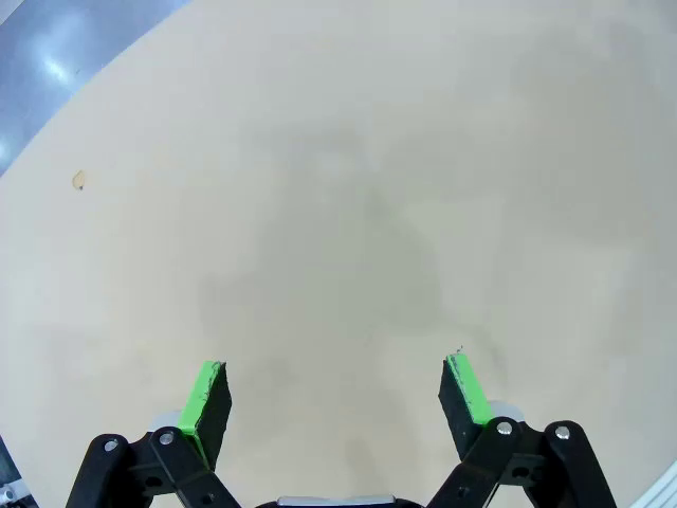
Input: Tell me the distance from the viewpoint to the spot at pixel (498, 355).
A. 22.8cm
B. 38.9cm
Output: A
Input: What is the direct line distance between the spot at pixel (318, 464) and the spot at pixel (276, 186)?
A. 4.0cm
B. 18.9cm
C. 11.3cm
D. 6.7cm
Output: B
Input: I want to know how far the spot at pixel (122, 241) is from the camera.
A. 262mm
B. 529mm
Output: A
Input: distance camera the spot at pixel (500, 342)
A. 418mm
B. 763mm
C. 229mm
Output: C
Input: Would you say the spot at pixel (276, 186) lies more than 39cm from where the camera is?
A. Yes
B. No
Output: B
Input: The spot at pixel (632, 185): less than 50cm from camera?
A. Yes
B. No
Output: A
